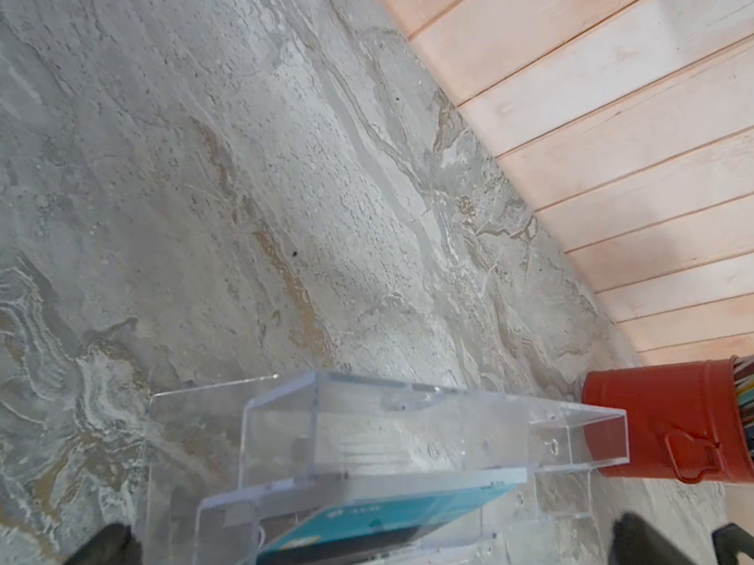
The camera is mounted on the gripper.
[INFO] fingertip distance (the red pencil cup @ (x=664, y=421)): 38 centimeters.
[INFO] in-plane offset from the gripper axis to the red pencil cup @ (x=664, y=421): 24 centimeters right, 19 centimeters down.
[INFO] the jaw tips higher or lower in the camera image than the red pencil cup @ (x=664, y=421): Lower.
